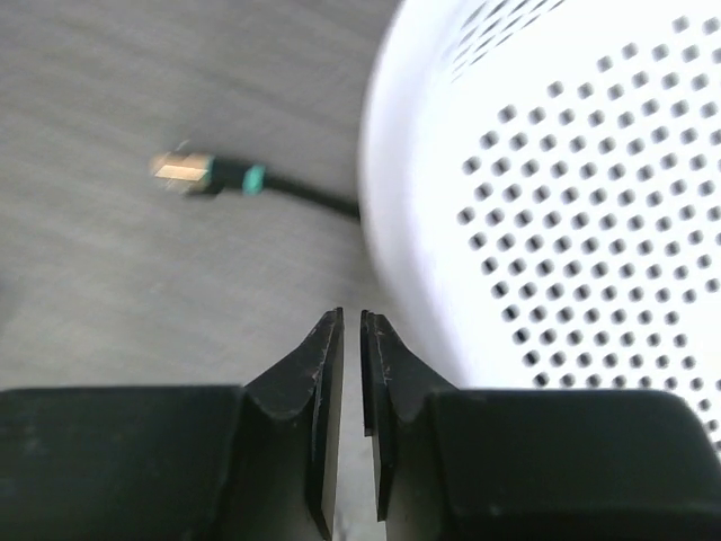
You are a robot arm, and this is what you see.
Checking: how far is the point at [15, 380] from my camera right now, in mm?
~207 mm
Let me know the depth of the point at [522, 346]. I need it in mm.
~211 mm
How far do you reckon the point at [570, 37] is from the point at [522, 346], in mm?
~134 mm
